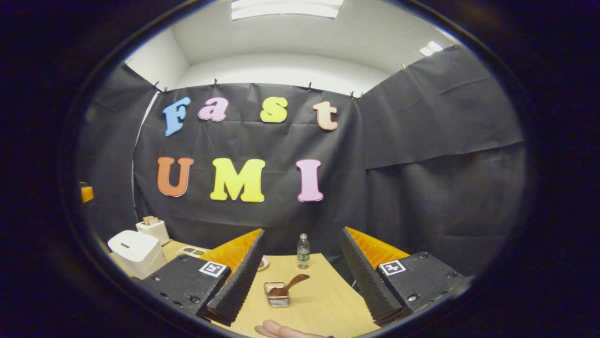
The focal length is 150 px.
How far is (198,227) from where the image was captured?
0.747 meters

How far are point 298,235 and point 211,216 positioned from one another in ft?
1.895

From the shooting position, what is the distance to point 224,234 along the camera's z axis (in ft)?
2.588

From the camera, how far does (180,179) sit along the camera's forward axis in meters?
0.763

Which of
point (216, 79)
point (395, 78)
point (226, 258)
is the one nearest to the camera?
point (226, 258)

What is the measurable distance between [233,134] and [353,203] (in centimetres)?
97.5

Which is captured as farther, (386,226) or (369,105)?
(369,105)

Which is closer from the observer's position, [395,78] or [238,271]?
[238,271]

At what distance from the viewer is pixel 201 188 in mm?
802

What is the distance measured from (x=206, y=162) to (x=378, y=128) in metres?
1.187

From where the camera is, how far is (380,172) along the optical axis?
2.962ft

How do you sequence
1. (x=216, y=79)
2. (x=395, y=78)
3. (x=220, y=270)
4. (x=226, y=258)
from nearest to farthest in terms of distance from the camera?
(x=220, y=270) → (x=226, y=258) → (x=395, y=78) → (x=216, y=79)

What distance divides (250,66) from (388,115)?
51.54 inches

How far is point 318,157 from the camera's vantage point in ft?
3.268

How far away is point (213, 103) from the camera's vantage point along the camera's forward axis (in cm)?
86.4

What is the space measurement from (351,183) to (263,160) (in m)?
0.620

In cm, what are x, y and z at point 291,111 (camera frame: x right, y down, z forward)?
(-7.2, -50.9, 102.4)

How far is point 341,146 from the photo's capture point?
103.3cm

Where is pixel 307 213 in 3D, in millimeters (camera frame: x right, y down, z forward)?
(42, 294, 934)

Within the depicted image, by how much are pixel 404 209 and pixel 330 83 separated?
1298mm

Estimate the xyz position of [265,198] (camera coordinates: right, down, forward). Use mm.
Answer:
(-221, 179, 905)

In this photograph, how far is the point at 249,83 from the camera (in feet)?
3.085

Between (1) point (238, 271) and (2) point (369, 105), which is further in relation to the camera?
(2) point (369, 105)
